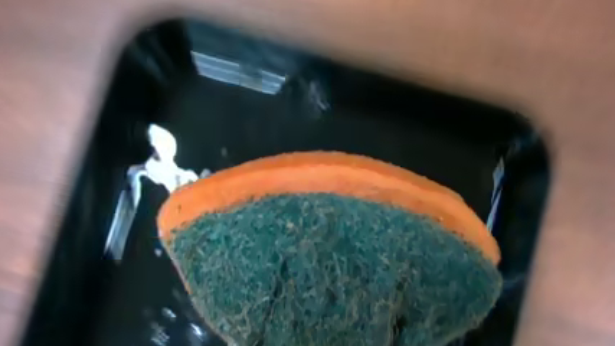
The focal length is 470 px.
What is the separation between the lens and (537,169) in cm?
22.9

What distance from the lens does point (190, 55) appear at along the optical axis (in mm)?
233

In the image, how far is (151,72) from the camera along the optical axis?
0.228 m

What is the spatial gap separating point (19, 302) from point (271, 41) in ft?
0.569

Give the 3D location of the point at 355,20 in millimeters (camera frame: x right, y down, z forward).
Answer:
(25, -79, 249)

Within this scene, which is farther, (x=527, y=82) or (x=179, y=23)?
(x=527, y=82)

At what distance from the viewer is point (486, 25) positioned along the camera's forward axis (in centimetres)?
24.8

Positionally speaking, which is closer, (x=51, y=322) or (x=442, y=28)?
(x=51, y=322)

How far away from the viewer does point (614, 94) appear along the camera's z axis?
24.0 cm

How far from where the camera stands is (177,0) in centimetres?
25.2

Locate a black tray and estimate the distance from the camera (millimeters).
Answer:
[87,296], 224 millimeters

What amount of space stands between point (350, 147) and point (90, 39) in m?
0.145

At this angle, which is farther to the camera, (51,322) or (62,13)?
(62,13)

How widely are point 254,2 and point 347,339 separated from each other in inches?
8.59

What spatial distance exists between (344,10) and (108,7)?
12.3 centimetres

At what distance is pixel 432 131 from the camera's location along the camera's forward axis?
9.10 inches

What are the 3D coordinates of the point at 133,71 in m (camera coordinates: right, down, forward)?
(-0.080, -0.046, 0.222)

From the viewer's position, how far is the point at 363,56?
245 mm
